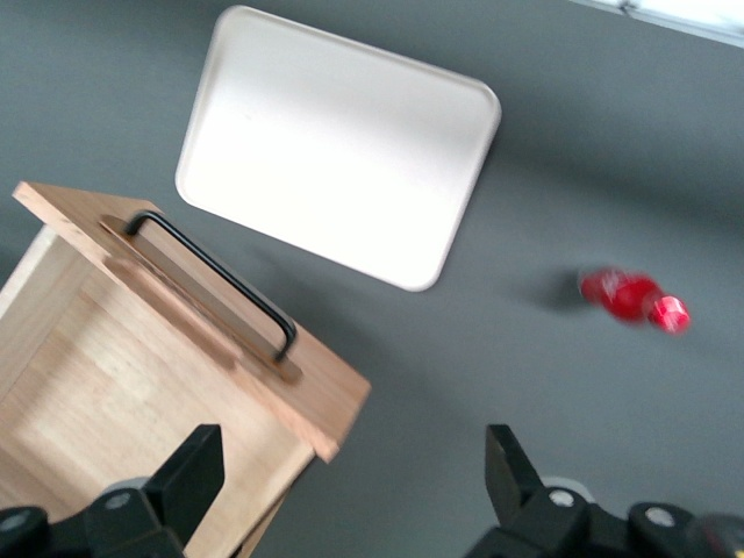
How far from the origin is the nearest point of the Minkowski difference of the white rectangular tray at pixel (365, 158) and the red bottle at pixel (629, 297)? Roughly 164 mm
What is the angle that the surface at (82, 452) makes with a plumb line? Roughly 87 degrees
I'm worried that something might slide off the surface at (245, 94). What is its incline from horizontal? Roughly 0 degrees
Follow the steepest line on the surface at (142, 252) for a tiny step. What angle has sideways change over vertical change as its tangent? Roughly 0 degrees
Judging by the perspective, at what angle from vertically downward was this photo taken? Roughly 10 degrees
